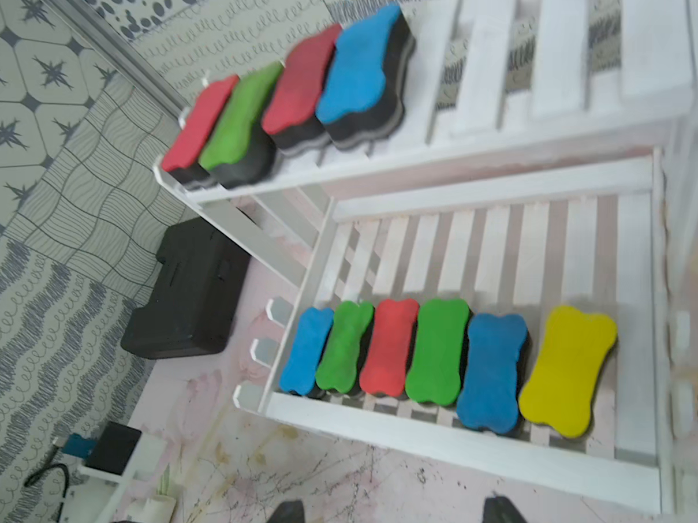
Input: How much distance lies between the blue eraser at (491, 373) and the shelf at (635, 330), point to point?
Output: 89 millimeters
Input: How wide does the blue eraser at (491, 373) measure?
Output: 33 millimeters
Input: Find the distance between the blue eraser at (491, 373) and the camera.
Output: 242 millimeters
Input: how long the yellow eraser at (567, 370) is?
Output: 66 millimeters
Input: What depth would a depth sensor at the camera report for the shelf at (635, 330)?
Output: 234 millimeters
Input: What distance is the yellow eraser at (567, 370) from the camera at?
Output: 224 millimeters
